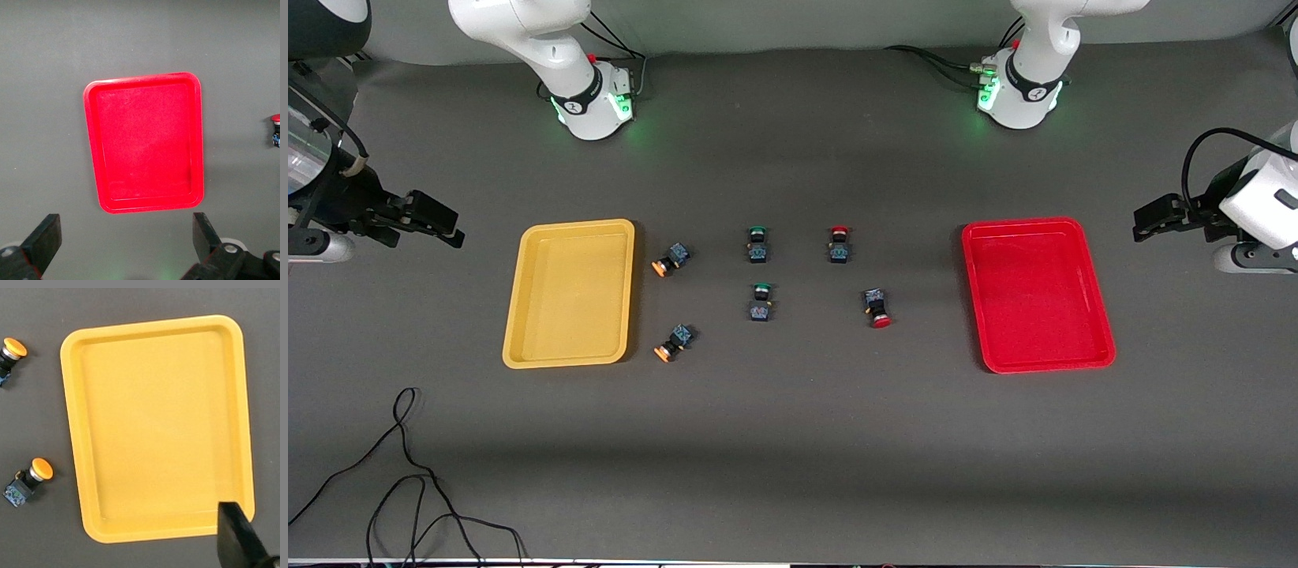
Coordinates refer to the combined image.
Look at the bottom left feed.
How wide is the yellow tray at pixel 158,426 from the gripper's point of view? Approximately 26.8 cm.
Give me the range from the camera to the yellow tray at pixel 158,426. About 61.3 cm.
